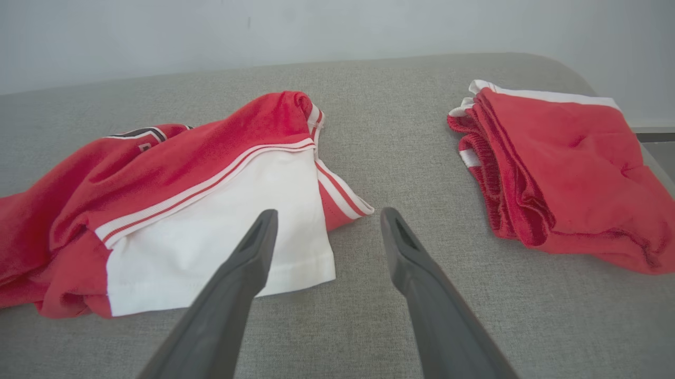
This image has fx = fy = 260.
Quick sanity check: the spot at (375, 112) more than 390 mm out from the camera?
No

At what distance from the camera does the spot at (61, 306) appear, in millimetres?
147 mm

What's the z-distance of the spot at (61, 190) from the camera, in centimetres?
16.2 cm

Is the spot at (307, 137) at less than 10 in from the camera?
Yes

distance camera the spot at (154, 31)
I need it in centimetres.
42.7 cm

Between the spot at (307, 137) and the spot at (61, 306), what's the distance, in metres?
0.198 m

